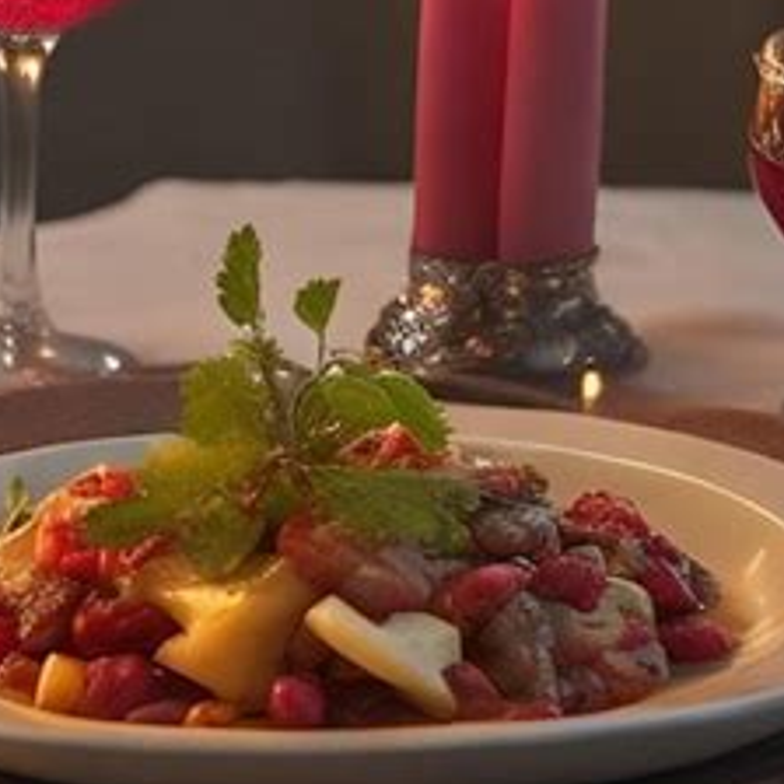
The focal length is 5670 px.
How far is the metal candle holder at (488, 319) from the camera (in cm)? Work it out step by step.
Edge pixels: (365, 340), (638, 334)
Physical size ~ 7.4 cm
Size in the image = sqrt((638 - 365)**2 + (340 - 334)**2) = 273 px
Depth = focal length * physical size / size in the image = 5670 * 7.4 / 273 = 153.7 cm
